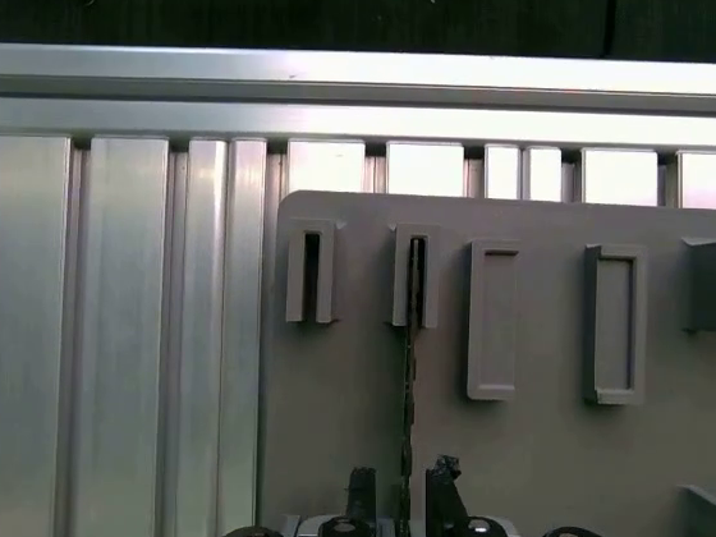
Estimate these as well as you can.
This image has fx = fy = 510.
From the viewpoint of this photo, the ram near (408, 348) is 17.8 cm away.
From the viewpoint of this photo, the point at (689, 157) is 20.2 cm away.
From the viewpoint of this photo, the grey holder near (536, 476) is 19.0 cm away.
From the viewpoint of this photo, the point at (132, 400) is 19.8 cm away.
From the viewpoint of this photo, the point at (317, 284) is 17.2 cm away.
